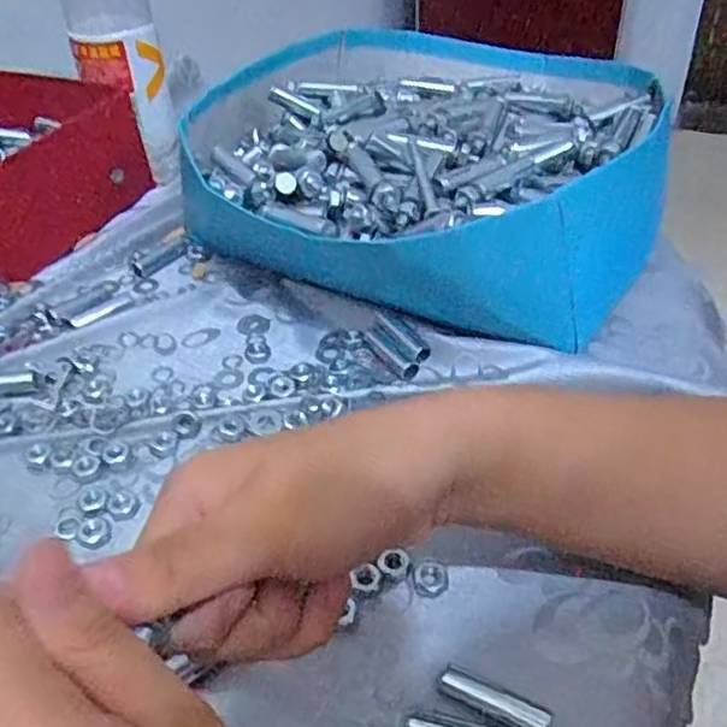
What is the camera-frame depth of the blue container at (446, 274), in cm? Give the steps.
Opposite edges: (180, 148), (662, 216)
Real size parallel to the image plane ≈ 32.1 cm
Apparent size = √((662 - 180)² + (216 - 148)²) = 487 px
Focal length ≈ 720 px
Distance from the camera = focal length · real size / apparent size = 720 · 32.1 / 487 = 47.5 cm
